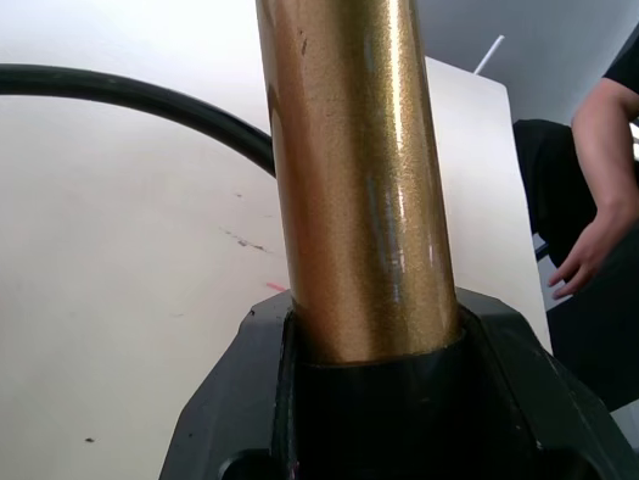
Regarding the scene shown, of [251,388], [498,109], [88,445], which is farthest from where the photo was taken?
[498,109]

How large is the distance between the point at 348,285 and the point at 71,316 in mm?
132

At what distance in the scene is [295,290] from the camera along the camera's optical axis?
7.8 centimetres

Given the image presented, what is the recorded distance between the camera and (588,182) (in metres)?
0.777

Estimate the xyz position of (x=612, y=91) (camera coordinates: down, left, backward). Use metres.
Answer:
(-0.253, -0.502, -0.824)

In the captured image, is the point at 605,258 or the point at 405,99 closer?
the point at 405,99

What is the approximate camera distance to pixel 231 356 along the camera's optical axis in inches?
2.74

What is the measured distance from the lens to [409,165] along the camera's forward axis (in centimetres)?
7.1

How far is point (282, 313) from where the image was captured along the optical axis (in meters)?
0.079

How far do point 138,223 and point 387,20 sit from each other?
16.8 centimetres

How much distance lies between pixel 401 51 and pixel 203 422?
58mm

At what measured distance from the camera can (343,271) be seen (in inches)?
2.78

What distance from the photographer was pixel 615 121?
2.618 feet

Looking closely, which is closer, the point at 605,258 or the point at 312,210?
the point at 312,210

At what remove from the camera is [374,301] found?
6.9cm

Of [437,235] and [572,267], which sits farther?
[572,267]

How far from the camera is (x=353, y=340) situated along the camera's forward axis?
0.070 metres

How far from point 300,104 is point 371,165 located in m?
0.014

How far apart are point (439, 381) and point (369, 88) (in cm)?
4.3

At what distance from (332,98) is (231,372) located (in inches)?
1.60

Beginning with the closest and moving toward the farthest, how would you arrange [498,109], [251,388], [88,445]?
[251,388], [88,445], [498,109]

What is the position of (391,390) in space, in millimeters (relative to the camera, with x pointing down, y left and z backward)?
(21, -10, -68)

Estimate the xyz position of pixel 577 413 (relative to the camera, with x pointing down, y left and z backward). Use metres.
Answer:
(0.021, -0.032, -0.058)
